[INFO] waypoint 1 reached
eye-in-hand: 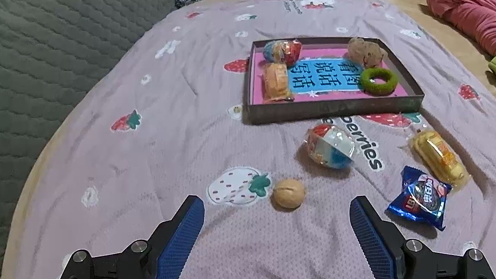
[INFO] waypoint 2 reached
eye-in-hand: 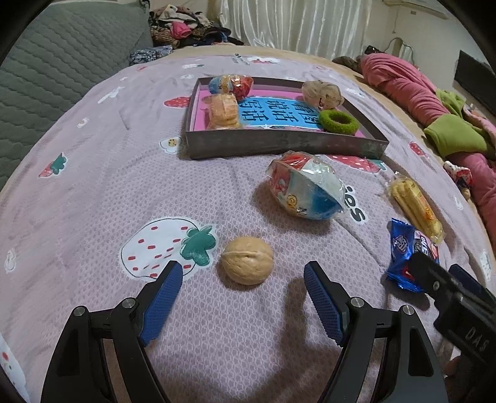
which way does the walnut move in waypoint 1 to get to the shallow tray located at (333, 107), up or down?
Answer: up
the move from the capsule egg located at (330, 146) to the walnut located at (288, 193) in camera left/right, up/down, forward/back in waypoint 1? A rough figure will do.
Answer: 2 inches to the left, 2 inches down, 0 inches back
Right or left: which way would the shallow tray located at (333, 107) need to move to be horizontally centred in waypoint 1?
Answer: left
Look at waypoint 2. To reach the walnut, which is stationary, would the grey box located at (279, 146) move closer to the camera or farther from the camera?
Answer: closer
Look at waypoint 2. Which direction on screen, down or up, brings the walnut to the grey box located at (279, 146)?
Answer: up
